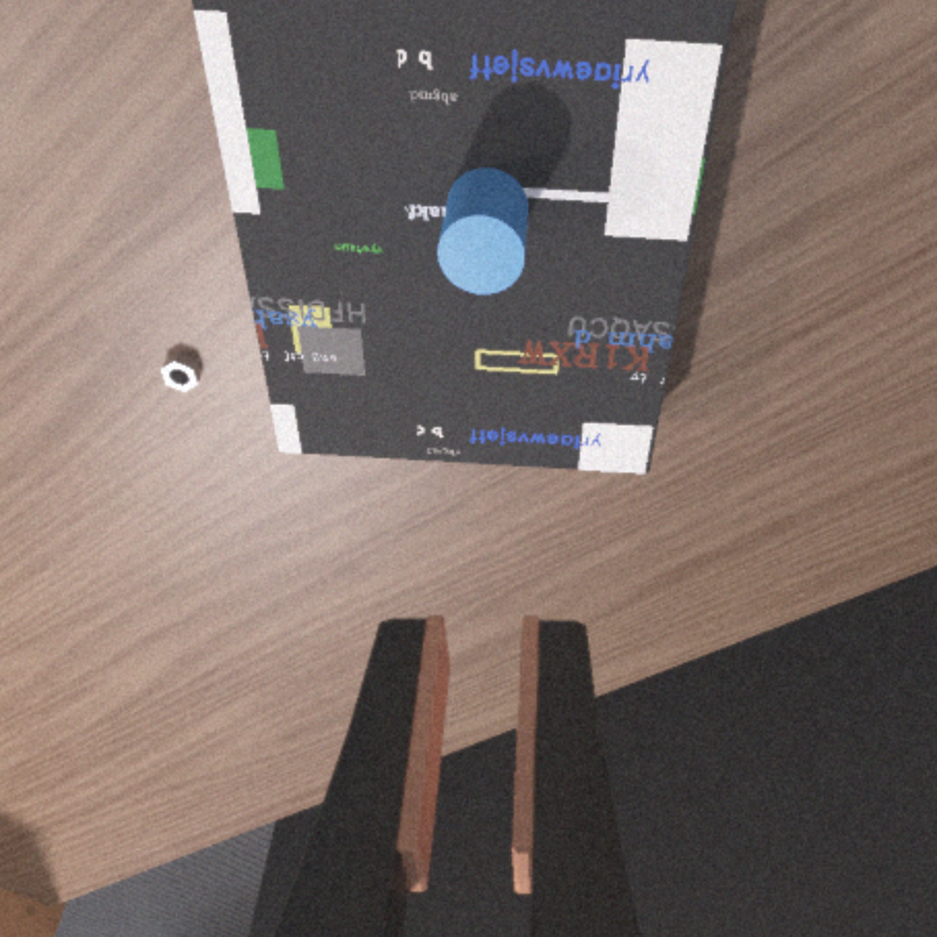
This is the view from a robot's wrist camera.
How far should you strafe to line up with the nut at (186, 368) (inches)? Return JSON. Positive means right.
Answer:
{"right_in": -5.5}
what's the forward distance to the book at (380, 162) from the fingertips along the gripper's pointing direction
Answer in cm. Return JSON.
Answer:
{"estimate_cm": 20.6}
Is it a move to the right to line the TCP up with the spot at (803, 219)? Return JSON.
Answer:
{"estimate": true}
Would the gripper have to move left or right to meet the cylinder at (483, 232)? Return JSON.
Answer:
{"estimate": "left"}
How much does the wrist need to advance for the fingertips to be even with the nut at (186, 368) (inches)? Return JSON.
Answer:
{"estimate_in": 9.2}
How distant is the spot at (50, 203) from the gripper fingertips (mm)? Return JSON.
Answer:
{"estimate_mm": 304}
